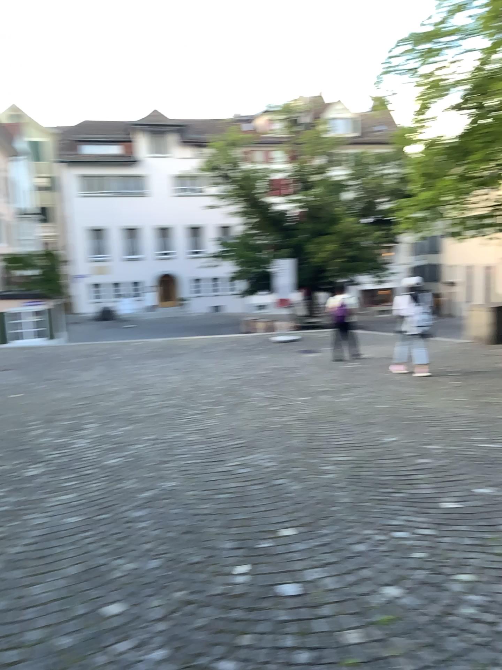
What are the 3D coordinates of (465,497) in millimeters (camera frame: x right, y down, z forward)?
(1341, 1055, 3486)

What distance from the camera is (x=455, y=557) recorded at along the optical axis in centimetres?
271

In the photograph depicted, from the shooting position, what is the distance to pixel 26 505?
375 centimetres

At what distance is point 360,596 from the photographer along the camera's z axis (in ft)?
7.86

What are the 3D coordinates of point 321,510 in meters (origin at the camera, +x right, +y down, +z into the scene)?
(0.43, 1.11, 3.39)

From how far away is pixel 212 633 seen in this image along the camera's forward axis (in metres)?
2.20

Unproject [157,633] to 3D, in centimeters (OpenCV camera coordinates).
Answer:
(-37, 121, 222)

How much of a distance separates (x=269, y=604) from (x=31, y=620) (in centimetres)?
101

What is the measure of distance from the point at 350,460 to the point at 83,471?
2116 millimetres

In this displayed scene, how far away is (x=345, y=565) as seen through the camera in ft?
8.79

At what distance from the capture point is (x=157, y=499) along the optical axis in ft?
12.2

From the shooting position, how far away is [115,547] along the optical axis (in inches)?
119

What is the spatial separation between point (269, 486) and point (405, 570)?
4.60 ft

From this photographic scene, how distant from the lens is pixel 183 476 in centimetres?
420

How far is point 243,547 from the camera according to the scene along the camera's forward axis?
2.94 meters
